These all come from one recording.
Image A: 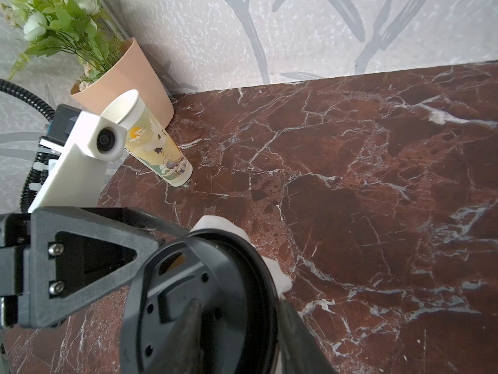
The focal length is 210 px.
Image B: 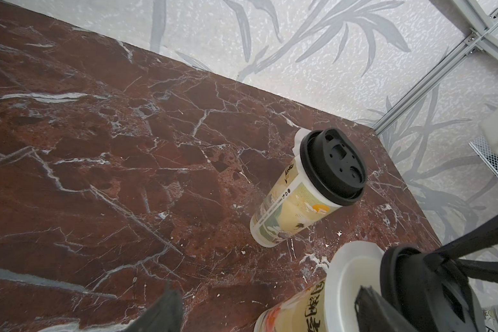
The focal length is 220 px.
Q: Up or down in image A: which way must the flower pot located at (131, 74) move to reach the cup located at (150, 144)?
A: down
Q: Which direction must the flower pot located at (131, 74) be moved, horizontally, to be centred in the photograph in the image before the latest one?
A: right
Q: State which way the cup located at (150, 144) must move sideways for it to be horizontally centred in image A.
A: right
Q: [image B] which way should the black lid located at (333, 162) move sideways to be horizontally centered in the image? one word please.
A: left
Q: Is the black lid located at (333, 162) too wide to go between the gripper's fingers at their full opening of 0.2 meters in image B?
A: nope
